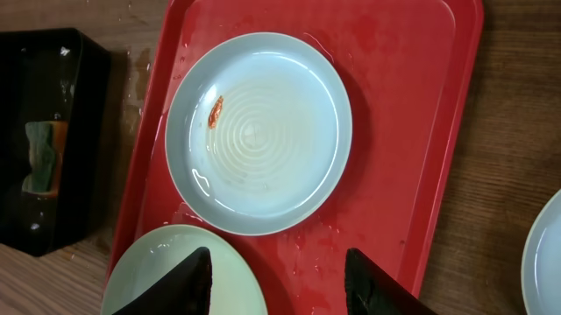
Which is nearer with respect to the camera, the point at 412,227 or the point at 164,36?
the point at 412,227

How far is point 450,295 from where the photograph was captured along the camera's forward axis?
0.708 ft

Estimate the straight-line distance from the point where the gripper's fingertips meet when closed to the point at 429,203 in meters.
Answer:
0.167

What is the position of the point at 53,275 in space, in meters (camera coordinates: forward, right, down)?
(0.369, -0.294, 0.156)

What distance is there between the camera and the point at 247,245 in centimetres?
27.3

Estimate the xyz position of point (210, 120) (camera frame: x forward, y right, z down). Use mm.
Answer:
(291, -69, -37)

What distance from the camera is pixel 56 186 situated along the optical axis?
0.371 metres

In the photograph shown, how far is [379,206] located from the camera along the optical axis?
0.772 ft

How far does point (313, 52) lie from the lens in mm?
251

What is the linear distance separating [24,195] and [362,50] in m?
0.472

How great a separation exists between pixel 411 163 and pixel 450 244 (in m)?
0.069

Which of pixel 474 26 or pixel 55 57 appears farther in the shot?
pixel 55 57

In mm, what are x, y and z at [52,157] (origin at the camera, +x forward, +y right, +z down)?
(363, -291, 2)

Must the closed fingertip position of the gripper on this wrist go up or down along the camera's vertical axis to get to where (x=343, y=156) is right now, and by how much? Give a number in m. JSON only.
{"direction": "up", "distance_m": 0.035}

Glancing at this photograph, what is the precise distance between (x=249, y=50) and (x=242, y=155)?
0.105 m

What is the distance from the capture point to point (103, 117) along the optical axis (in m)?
0.357

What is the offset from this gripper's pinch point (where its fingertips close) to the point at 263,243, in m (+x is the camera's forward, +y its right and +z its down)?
(0.173, -0.013, 0.047)

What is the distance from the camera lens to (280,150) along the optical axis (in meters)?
0.265

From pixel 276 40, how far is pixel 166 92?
0.142 m

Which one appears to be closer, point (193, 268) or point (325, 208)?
point (193, 268)

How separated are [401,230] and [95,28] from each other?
43.9 cm

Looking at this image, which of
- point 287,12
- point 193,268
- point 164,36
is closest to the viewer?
point 193,268

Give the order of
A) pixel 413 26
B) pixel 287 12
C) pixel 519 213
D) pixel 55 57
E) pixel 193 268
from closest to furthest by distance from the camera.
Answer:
pixel 193 268, pixel 519 213, pixel 413 26, pixel 287 12, pixel 55 57

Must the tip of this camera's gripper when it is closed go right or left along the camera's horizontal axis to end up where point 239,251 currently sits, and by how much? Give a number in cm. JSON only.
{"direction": "left", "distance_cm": 3.7}

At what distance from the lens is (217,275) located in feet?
0.911

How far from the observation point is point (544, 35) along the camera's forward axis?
8.23 inches

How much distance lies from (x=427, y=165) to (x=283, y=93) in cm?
13.9
